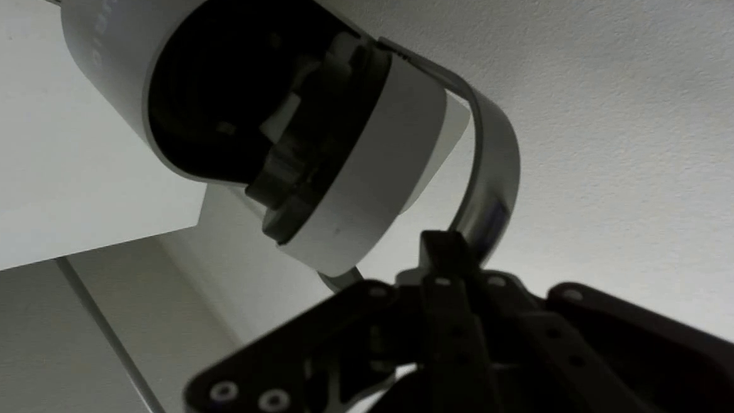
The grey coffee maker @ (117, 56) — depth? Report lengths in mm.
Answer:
Around 196 mm.
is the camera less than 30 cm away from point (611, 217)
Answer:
No
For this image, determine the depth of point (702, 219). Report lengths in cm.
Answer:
Somewhere near 48 cm.
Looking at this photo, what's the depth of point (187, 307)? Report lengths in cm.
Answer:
Point (187, 307) sits about 106 cm away.
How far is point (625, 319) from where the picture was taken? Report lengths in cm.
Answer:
11 cm.
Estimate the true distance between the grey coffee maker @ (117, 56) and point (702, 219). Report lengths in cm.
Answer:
Straight line: 54 cm.
